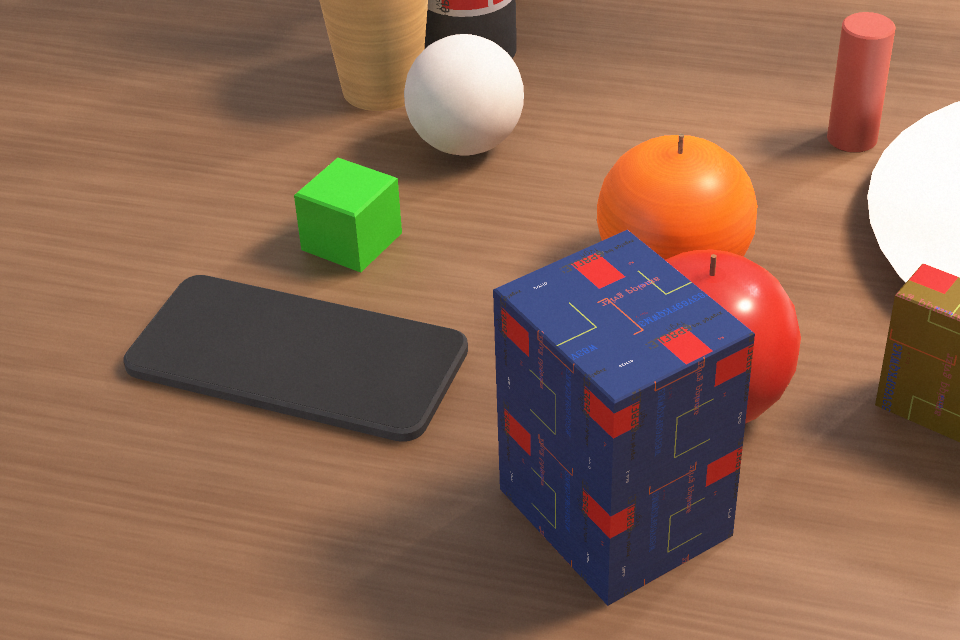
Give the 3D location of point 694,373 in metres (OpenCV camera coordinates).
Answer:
(0.080, 0.020, 0.586)

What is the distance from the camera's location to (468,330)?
77.5cm

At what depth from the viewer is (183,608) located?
0.649m

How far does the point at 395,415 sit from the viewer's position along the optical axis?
0.720 meters

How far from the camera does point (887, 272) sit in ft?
2.621

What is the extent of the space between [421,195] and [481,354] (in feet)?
0.444

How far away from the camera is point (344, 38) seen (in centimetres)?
89.4

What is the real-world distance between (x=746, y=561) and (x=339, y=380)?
20.8 cm

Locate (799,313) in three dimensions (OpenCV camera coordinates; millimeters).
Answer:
(158, -3, 777)

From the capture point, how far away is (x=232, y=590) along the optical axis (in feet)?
2.151

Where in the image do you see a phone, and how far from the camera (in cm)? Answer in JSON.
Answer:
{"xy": [299, 356], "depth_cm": 75.3}

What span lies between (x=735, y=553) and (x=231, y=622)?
0.212 metres

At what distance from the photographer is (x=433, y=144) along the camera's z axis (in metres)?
0.869

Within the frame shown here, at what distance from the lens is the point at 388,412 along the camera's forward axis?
721mm

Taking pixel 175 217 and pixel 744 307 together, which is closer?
pixel 744 307

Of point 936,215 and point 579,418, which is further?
point 936,215

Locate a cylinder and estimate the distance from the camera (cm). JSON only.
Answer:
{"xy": [860, 81], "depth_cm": 84.8}

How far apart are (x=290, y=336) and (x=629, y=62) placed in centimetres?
31.4

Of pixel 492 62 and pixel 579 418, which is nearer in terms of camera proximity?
pixel 579 418
